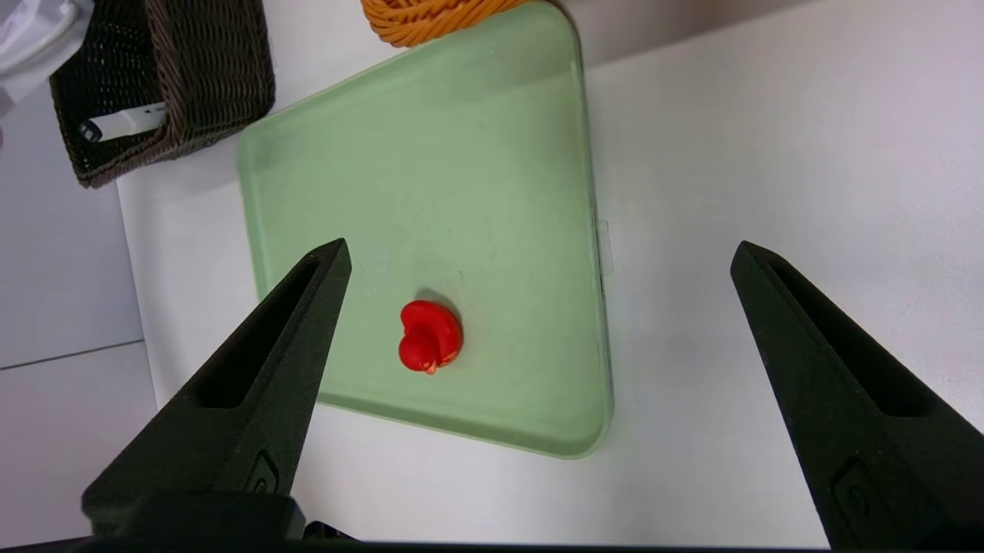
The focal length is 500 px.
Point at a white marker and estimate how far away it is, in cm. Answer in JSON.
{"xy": [131, 121], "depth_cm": 35.8}
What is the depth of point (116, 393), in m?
0.757
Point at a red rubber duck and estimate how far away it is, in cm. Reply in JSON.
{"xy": [432, 327], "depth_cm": 34.1}
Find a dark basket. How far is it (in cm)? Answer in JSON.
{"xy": [175, 52], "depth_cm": 36.5}
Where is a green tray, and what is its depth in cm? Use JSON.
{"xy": [425, 162], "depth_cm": 35.2}
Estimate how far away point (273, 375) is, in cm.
7.8
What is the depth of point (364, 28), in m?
0.376
